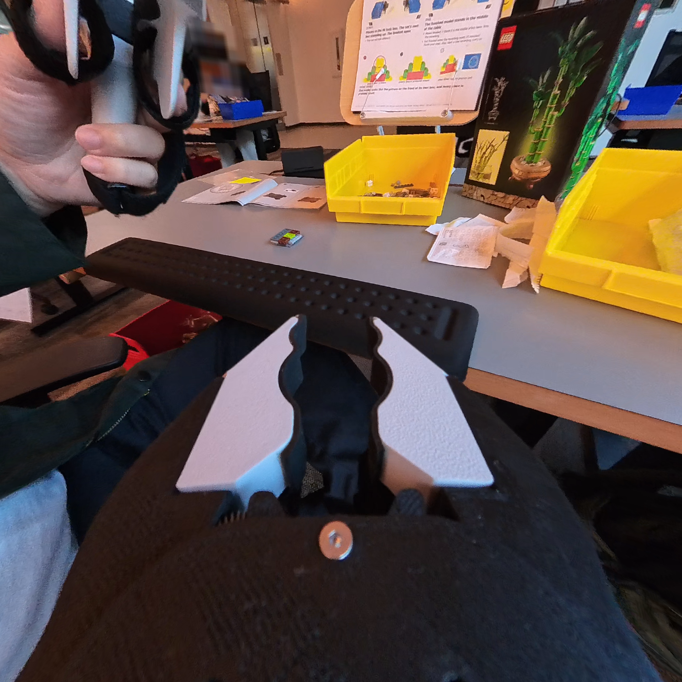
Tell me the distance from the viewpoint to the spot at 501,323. 31.6 centimetres
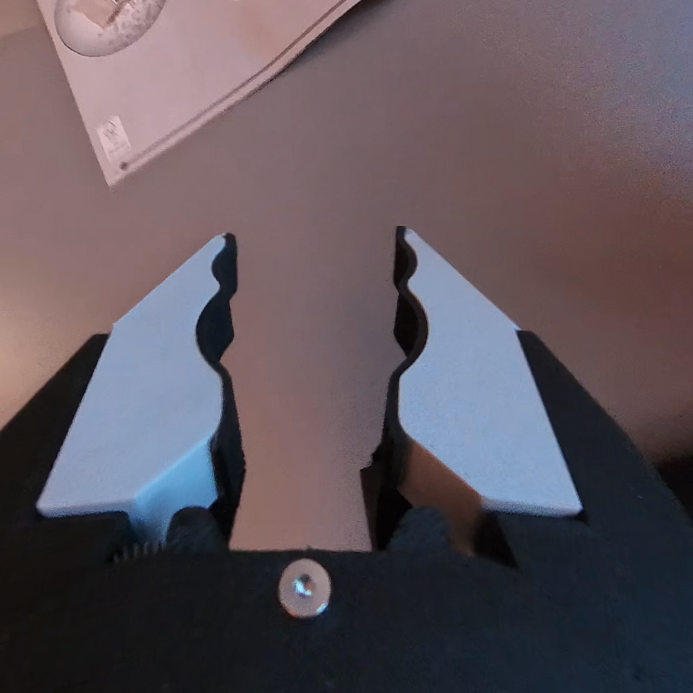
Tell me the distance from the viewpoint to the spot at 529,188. 19.2 centimetres
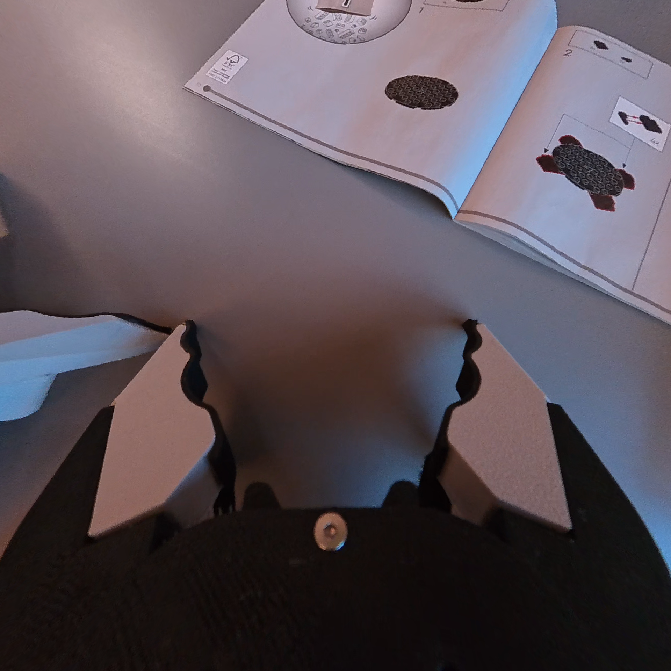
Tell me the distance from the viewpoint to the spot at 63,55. 18.8 centimetres
